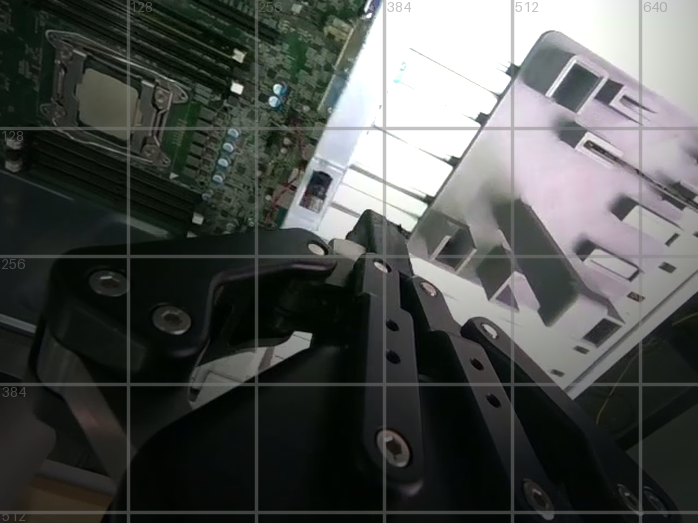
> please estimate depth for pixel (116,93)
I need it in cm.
31.6
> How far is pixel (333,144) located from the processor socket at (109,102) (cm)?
22.8
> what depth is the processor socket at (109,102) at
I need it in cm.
31.9
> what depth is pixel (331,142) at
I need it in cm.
18.4
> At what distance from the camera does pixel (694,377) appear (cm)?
159.5
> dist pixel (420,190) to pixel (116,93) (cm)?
24.9
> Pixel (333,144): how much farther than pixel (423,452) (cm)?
11.7
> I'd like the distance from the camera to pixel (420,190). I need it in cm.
37.5
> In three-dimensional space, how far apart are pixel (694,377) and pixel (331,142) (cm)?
198.4
